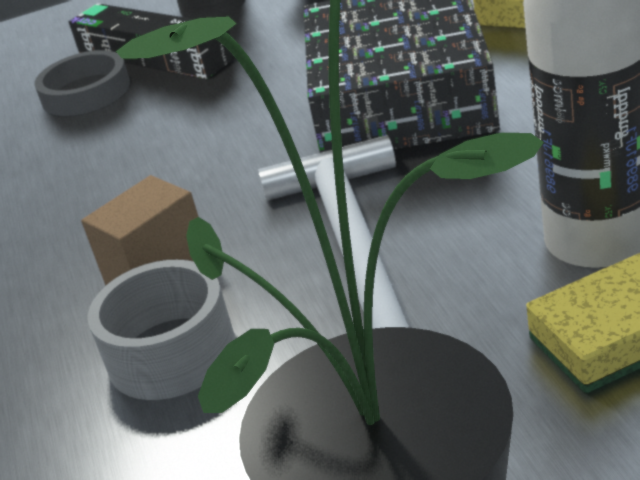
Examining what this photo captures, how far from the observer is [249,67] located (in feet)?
1.294

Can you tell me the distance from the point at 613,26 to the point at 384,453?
12.36 inches

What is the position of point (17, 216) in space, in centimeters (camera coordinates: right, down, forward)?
(-26.4, -2.1, 98.3)

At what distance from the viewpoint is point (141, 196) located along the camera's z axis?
0.841m

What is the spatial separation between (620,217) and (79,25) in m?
0.685

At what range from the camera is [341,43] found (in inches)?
39.18

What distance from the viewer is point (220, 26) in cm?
34.9

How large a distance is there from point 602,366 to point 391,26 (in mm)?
435

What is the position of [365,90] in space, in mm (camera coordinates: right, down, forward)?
(37, -123, 923)

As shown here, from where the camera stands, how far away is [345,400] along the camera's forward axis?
54.8cm

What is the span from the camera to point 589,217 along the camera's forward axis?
75.7 centimetres

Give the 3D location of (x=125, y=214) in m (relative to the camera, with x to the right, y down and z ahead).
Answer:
(-0.143, -0.019, 0.825)

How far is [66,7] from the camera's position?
136.4cm

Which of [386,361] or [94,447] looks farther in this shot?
[94,447]

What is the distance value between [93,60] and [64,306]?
15.78 inches

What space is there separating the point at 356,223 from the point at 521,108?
226mm

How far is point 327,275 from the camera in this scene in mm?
831

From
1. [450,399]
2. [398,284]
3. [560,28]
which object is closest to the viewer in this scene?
[450,399]

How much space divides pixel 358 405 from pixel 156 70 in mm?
711

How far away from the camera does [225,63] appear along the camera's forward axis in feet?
3.769

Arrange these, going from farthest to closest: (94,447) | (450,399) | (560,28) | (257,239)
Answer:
(257,239) → (94,447) → (560,28) → (450,399)

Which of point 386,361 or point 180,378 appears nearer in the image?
point 386,361
